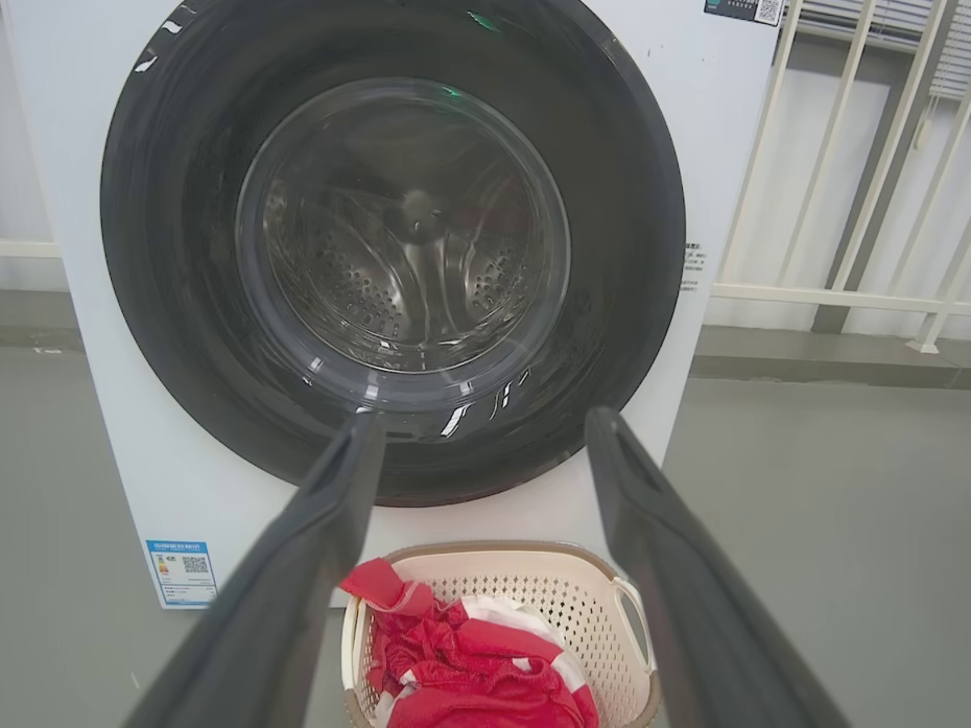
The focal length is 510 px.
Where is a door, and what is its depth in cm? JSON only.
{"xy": [629, 185], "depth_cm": 41.1}
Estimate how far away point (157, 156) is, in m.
0.377
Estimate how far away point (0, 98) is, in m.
1.135
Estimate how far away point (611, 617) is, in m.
0.568
